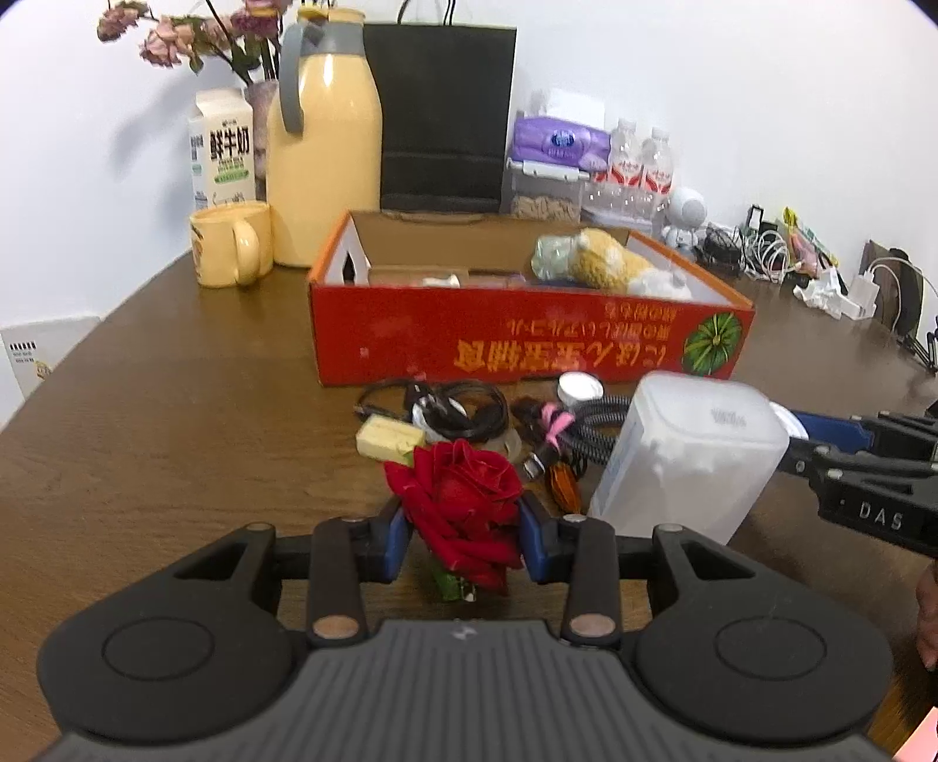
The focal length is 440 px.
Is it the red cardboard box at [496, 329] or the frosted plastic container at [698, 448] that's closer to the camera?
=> The frosted plastic container sits closer.
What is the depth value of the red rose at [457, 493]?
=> It's 13 centimeters away.
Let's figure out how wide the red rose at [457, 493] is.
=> Roughly 4 centimeters.
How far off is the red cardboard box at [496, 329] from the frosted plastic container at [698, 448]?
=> 16 centimeters
